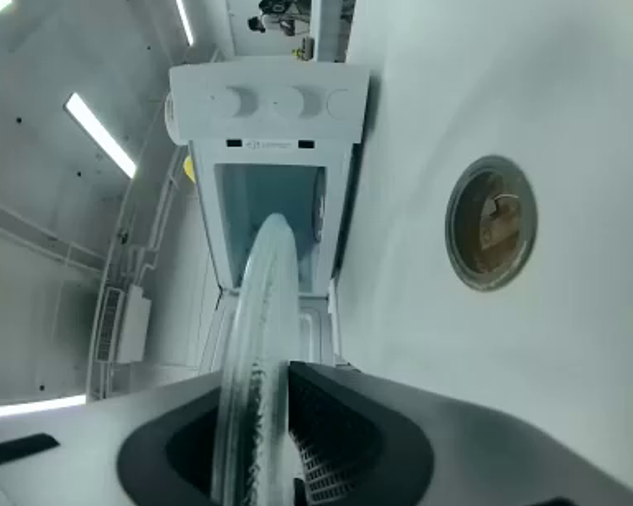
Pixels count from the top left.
Tell me if the spot at [198, 84] is beyond 0.4 meters from the camera. Format: JSON
=> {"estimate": false}
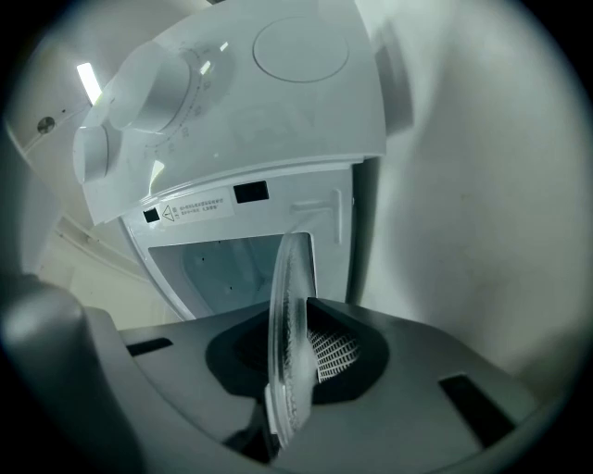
Tell me if the spot at [199, 284] is beyond 0.079 meters from the camera. Format: JSON
=> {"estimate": true}
